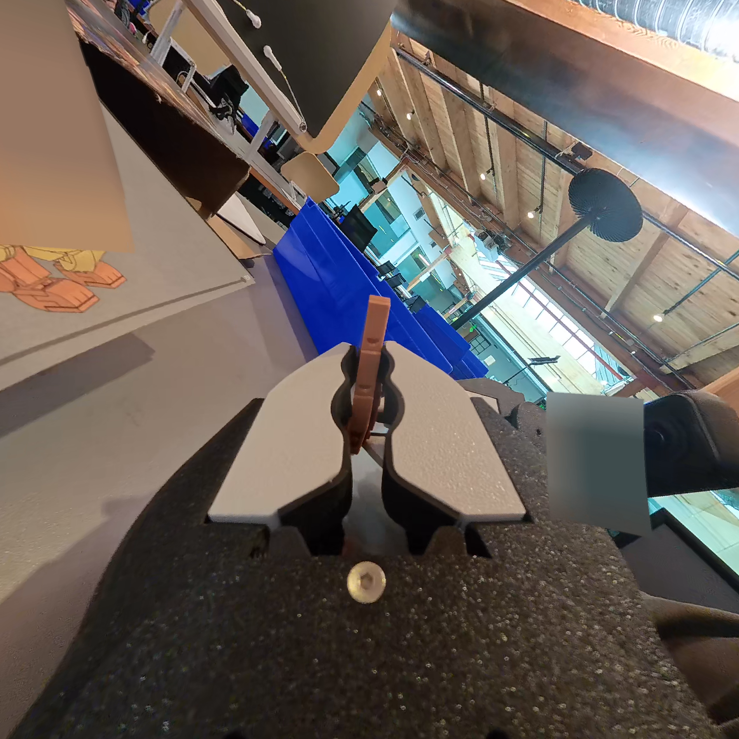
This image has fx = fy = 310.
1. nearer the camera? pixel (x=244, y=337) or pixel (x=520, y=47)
pixel (x=244, y=337)
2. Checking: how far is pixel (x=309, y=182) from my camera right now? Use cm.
195.8
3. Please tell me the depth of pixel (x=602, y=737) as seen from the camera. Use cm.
3.6
